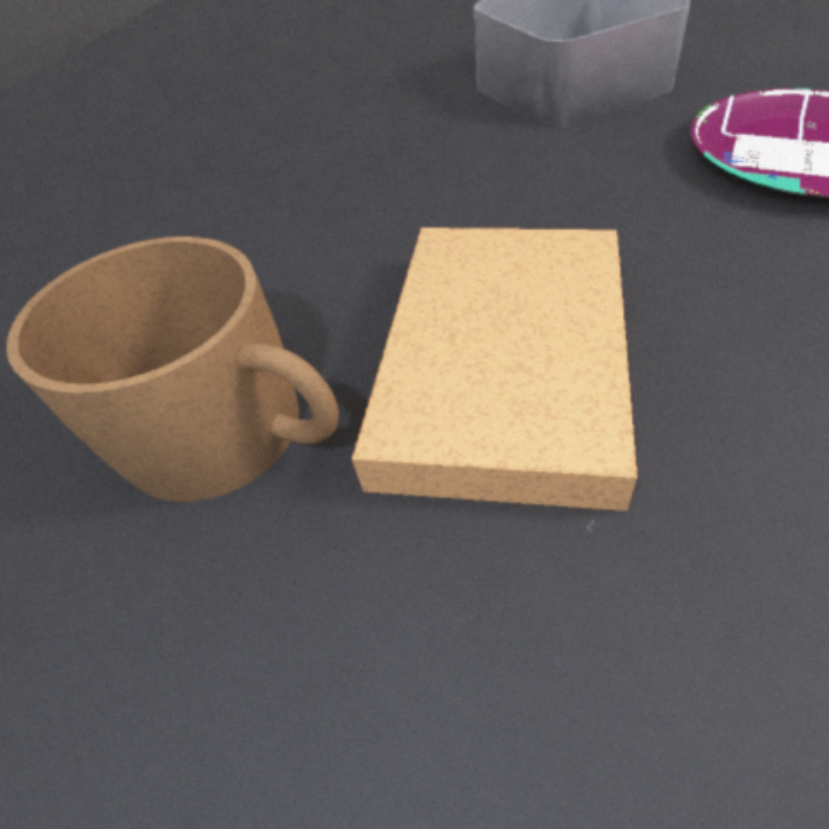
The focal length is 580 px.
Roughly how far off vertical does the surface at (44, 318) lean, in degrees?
0 degrees

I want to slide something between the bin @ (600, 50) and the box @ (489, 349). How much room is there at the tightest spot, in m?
0.180 metres

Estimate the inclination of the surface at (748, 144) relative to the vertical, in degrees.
90 degrees

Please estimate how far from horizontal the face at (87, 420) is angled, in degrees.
89 degrees

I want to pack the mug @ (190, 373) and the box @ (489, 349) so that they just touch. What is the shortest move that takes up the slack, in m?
0.010 metres

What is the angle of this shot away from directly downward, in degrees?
41 degrees

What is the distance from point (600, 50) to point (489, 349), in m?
0.300 metres

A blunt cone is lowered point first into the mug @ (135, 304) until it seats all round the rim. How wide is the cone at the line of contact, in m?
0.082 metres

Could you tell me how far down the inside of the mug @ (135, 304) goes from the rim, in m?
0.071 metres

